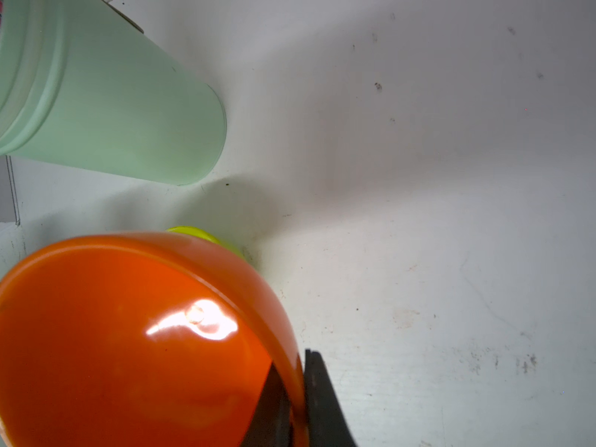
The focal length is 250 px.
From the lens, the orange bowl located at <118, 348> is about 109 millimetres away.
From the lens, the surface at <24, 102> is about 118 millimetres away.
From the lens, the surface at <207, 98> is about 224 millimetres away.
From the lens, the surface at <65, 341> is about 96 millimetres away.
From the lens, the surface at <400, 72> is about 200 millimetres away.
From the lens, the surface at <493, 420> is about 179 millimetres away.
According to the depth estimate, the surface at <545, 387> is 170 millimetres from the camera.
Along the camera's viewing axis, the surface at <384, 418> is 200 millimetres out.
